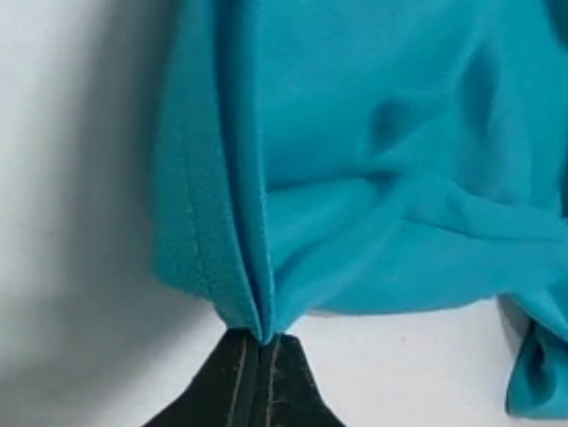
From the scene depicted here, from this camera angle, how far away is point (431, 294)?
11.27 inches

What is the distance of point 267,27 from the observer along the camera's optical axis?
0.18m

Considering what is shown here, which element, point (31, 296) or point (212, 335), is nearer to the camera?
point (31, 296)

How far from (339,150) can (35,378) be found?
0.338ft

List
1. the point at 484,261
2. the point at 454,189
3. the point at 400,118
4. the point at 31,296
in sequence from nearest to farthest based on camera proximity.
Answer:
the point at 31,296
the point at 400,118
the point at 454,189
the point at 484,261

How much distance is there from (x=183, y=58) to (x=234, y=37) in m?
0.01

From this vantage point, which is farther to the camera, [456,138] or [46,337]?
[456,138]

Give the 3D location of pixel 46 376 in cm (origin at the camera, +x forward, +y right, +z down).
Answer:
(15.3, -4.5, 3.1)

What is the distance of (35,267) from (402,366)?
193 millimetres

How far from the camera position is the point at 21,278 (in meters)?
0.14

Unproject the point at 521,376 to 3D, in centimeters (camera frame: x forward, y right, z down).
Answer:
(45.7, 13.7, 9.4)

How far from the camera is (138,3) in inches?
6.17

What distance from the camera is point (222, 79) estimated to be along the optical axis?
0.16m

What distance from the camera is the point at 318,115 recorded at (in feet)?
0.67

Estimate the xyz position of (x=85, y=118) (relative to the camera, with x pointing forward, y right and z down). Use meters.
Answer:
(0.150, -0.037, -0.017)

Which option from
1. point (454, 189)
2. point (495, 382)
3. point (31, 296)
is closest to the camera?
point (31, 296)

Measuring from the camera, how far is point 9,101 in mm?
135

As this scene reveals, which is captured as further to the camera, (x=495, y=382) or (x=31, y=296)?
(x=495, y=382)

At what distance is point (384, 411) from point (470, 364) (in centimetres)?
9.5

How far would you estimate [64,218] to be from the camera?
15.0 cm

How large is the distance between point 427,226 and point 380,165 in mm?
49

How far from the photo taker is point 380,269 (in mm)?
253

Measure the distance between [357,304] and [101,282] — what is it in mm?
107
